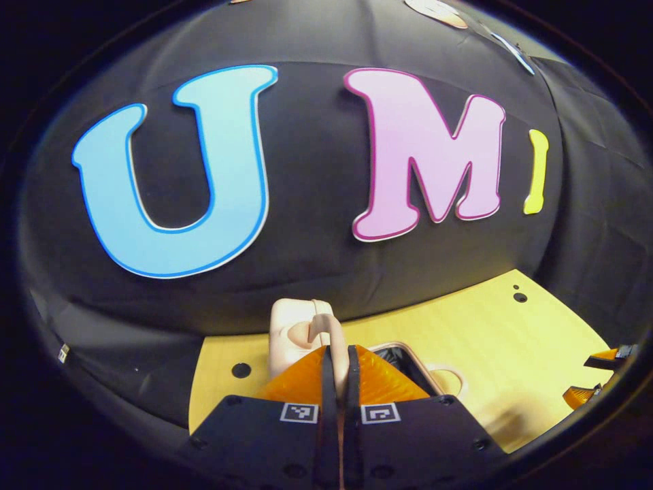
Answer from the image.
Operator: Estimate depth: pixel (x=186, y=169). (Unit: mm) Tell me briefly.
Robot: Looks like 220 mm.
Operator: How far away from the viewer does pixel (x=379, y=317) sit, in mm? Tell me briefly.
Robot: It's about 576 mm away.
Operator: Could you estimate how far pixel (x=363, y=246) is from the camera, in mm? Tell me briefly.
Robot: About 353 mm from the camera.
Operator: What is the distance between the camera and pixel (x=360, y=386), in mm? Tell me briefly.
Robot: Maybe 77 mm.
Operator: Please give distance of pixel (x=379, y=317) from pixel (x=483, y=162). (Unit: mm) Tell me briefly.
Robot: 510 mm or so.
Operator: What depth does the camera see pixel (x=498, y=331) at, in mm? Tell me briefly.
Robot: About 415 mm.
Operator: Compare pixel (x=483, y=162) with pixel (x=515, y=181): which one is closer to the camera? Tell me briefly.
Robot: Pixel (x=483, y=162) is the nearer one.
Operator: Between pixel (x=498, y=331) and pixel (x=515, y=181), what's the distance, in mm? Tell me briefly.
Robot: approx 451 mm
